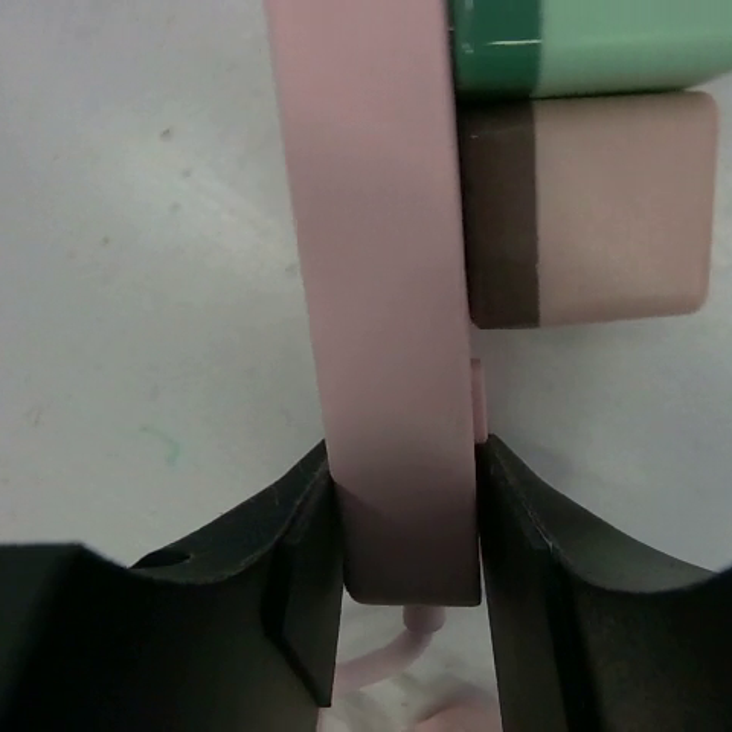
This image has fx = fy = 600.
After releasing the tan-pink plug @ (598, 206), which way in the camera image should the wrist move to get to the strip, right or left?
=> Left.
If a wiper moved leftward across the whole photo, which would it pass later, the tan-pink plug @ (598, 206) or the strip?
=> The strip.
